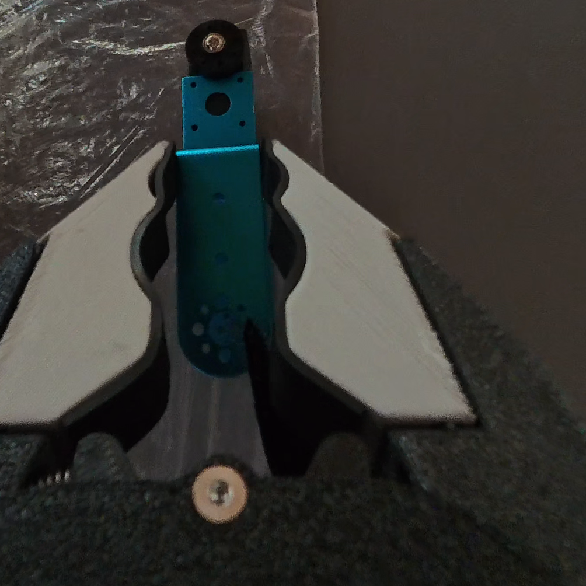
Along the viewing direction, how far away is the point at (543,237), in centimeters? 18.7 cm
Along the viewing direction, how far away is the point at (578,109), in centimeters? 18.9 cm
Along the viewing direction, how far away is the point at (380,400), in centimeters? 7.2 cm
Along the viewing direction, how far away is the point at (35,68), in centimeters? 18.4 cm
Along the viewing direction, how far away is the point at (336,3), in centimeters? 18.9 cm
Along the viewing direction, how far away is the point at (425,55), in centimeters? 18.9 cm
